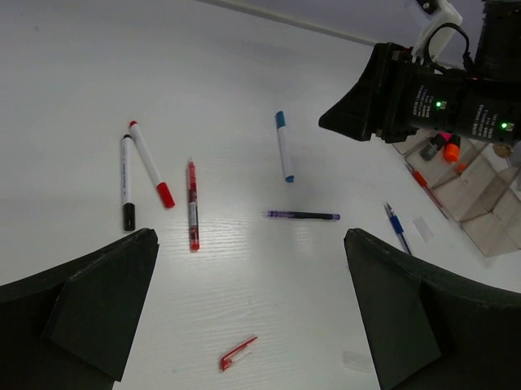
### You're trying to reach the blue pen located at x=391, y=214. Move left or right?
right

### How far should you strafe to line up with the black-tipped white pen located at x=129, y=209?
left by 5.6in

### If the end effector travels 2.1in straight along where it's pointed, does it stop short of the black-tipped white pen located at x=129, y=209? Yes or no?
yes

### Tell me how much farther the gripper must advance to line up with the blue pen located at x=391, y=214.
8.8in

